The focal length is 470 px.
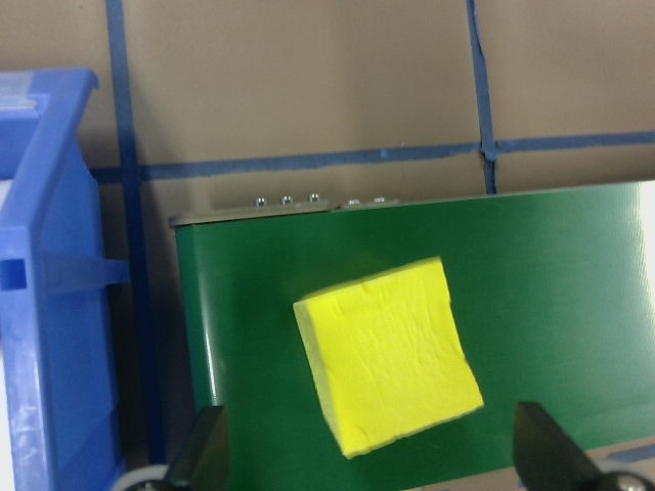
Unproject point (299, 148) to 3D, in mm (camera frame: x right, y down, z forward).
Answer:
(-21, -64, 313)

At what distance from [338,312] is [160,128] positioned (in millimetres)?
176

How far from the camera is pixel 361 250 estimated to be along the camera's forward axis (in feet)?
0.81

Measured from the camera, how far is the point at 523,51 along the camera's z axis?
0.34 meters

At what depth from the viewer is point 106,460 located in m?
0.24

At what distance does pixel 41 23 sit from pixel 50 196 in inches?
6.99

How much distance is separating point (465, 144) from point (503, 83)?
54mm

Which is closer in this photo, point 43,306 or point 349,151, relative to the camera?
point 43,306

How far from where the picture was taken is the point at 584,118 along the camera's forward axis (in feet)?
1.14

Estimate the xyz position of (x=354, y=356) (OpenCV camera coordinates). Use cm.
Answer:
(1.0, 4.9, 21.0)

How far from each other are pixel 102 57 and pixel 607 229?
321 mm

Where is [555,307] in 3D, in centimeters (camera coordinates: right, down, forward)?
(12.5, 3.4, 26.5)

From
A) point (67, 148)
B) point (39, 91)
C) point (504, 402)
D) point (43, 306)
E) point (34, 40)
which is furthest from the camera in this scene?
point (34, 40)

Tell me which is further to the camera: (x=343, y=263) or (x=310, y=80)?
(x=310, y=80)

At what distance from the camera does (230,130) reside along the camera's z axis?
30.6cm

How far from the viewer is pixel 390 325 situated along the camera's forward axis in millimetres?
213

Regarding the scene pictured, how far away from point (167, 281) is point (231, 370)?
9.1 cm

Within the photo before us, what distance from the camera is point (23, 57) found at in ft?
0.94

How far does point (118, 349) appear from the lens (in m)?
0.29

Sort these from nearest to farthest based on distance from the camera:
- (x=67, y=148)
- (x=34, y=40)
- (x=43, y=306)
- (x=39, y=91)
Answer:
(x=43, y=306)
(x=67, y=148)
(x=39, y=91)
(x=34, y=40)

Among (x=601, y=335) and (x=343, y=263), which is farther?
(x=601, y=335)

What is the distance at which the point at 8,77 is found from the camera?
0.785 ft

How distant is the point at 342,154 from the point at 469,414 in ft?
0.58
